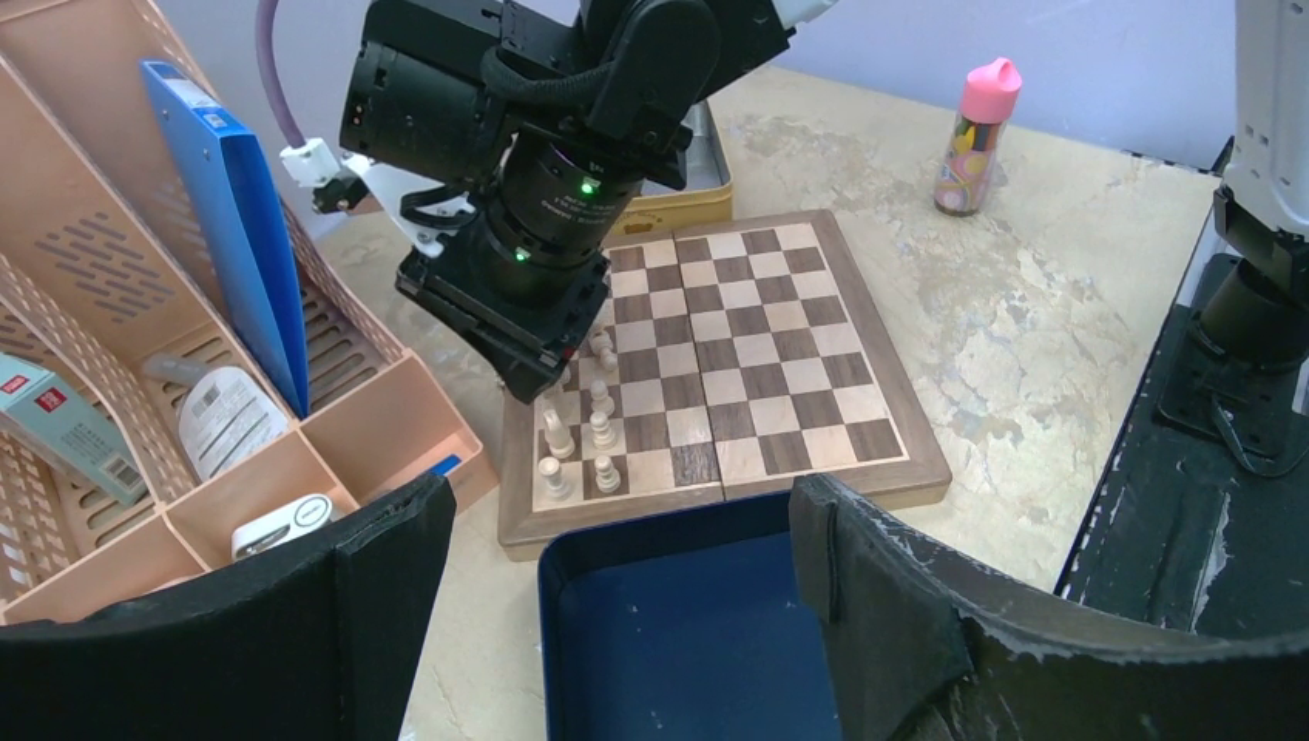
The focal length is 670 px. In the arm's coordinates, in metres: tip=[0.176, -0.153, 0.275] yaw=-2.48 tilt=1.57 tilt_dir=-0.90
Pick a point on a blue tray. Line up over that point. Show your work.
Blue tray: pixel (618, 544)
Spot straight below the gripper: below the image
Gap right in the image ≈ -0.043 m
Gap up in the image ≈ 0.111 m
Image right, in the arm's axes = (cos(yaw), sin(yaw)) = (cos(-2.48), sin(-2.48)) = (-0.789, -0.614)
Image up, in the arm's axes = (-sin(yaw), cos(yaw)) = (0.614, -0.789)
Move = gap right · image right + gap up · image up = -0.043 · (-0.789, -0.614) + 0.111 · (0.614, -0.789) = (0.102, -0.061) m
New position = tip + move = (0.176, -0.153) + (0.102, -0.061) = (0.278, -0.214) m
Distance to move = √(0.102² + (-0.061)²) = 0.119 m
Lined up before moving (within 0.02 m)? 0.119 ≥ 0.02, so no
